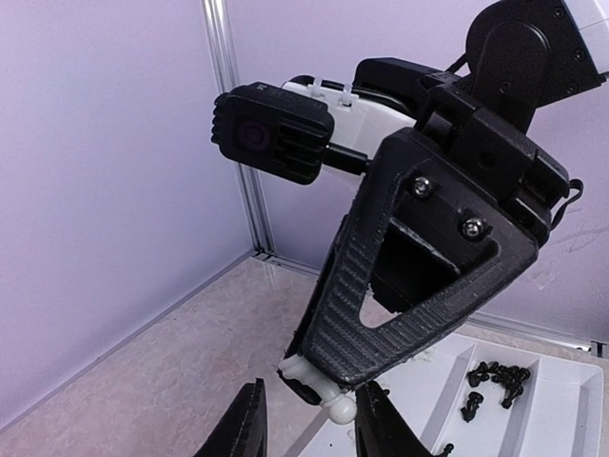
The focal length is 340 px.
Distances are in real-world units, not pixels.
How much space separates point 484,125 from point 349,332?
0.079 m

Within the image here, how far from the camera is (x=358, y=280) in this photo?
0.079 meters

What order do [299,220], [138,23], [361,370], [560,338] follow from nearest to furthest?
[361,370], [560,338], [138,23], [299,220]

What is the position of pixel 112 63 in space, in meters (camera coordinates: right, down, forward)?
(-0.286, -0.246, 0.400)

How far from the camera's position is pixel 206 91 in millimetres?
545

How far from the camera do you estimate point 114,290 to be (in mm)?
476

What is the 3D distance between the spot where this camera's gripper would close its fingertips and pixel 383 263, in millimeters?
52

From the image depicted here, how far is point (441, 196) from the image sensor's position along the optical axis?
3.78 inches

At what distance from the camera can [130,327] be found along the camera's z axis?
19.88 inches

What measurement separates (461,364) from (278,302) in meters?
0.285

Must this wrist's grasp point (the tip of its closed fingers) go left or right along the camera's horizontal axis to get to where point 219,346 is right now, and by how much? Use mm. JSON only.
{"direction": "left", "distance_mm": 123}

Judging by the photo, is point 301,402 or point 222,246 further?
point 222,246

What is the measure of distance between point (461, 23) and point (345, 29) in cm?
15.9

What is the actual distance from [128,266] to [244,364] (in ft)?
0.821

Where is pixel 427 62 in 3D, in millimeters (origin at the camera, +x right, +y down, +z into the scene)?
(150, -206, 362)

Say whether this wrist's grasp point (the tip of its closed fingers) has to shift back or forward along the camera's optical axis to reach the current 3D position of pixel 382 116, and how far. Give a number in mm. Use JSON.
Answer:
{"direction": "forward", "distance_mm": 45}

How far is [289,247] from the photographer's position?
0.681m

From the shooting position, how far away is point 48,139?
0.352 m

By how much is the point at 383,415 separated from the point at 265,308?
1.471 ft

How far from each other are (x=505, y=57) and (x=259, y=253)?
63.2cm

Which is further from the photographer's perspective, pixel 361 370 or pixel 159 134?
pixel 159 134

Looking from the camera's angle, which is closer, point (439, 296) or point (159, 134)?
point (439, 296)

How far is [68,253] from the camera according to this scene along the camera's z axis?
1.324ft

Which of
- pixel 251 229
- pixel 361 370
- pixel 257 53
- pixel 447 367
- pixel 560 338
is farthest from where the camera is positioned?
pixel 251 229

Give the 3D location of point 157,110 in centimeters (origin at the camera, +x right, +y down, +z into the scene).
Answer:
(-23.8, -18.9, 48.0)

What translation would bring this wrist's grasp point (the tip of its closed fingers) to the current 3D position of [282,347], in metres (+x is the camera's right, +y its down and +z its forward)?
(-0.033, 0.105, 0.331)

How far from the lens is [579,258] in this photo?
1.119ft
